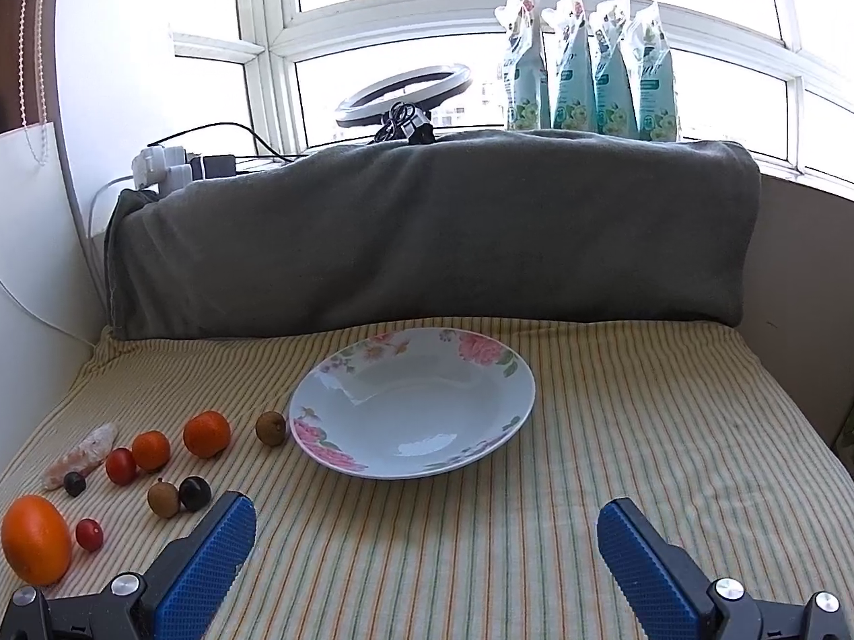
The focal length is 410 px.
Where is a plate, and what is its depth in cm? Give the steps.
Pixel: (313, 407)
Endpoints: (289, 426), (534, 381)
Size in the image = sqrt((534 - 289)^2 + (426 - 381)^2) = 249 px
Real size ≈ 17.6 cm
Depth = focal length * real size / size in the image = 410 * 17.6 / 249 = 29.0 cm
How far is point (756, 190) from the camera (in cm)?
28.1
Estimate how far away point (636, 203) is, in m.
0.327
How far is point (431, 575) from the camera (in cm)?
20.2
